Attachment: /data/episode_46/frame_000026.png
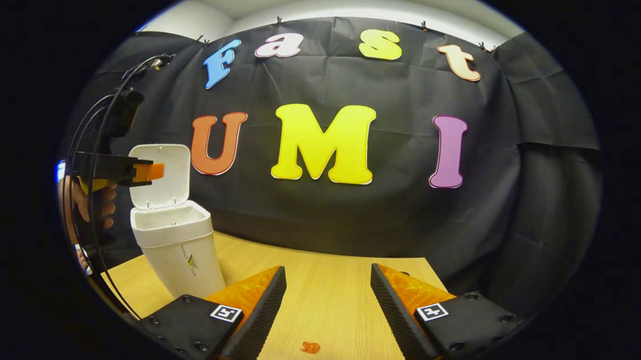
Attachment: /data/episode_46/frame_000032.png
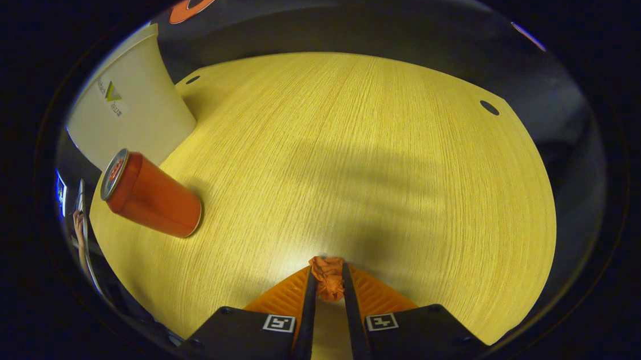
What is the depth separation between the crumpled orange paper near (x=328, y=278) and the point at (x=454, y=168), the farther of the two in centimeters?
5.5 cm
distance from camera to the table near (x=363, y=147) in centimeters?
19.2 cm
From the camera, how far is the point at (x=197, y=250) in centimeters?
15.1 cm
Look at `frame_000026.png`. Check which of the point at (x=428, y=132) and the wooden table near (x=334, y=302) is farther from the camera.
the point at (x=428, y=132)
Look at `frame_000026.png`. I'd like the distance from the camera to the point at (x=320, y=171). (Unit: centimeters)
62.9 cm
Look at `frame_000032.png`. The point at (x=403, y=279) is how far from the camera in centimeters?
12.5 cm
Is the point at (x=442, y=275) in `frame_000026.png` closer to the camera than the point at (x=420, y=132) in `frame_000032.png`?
no
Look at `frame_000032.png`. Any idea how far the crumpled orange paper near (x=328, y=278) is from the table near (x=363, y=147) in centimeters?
14.9 cm
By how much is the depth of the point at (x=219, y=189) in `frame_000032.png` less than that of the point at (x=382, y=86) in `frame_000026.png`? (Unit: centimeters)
39.6 cm
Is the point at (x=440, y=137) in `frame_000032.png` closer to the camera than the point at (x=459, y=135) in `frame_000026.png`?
yes
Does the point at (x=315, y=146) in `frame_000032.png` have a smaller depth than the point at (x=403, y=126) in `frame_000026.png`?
yes
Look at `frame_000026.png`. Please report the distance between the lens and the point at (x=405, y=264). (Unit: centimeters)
58.3 cm
